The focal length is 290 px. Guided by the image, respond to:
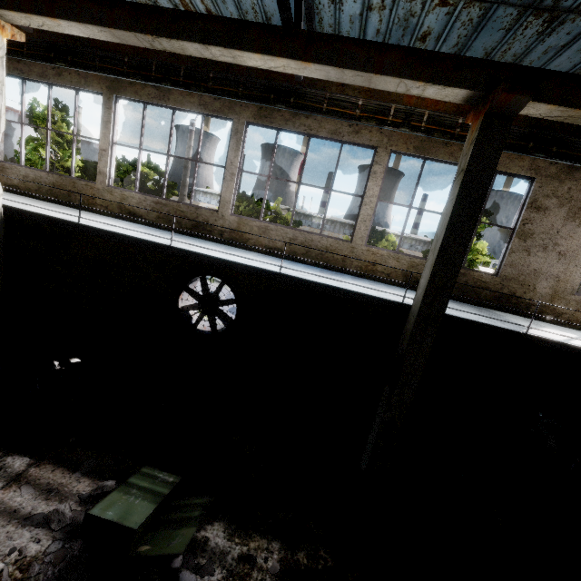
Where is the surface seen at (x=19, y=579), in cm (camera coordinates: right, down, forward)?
(-347, 371, 372)

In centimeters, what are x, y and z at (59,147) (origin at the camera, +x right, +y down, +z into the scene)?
(-2113, -1307, 2656)

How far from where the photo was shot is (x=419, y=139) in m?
7.66

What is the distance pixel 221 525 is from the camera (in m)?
4.91

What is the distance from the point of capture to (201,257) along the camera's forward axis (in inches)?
260

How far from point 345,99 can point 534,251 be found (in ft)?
21.2

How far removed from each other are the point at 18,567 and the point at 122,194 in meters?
8.67

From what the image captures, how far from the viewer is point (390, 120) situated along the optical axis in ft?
24.9

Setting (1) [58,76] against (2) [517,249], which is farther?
(1) [58,76]

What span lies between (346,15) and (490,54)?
3.22 m

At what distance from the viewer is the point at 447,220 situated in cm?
518

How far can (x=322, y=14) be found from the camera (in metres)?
6.24

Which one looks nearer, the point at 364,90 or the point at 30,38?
the point at 364,90

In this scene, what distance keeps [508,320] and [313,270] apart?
487 cm

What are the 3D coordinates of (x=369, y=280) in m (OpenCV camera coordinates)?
(2.28, -0.27, 8.34)

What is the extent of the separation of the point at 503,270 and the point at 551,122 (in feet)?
12.3

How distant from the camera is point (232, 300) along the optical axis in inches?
365

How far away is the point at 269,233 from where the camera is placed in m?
8.68

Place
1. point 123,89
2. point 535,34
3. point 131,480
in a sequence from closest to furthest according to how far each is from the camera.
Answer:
point 131,480
point 535,34
point 123,89

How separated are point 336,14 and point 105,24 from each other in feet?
14.9

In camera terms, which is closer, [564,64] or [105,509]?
[105,509]

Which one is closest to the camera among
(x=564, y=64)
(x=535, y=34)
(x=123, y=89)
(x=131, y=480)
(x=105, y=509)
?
(x=105, y=509)

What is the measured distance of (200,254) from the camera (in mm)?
6484
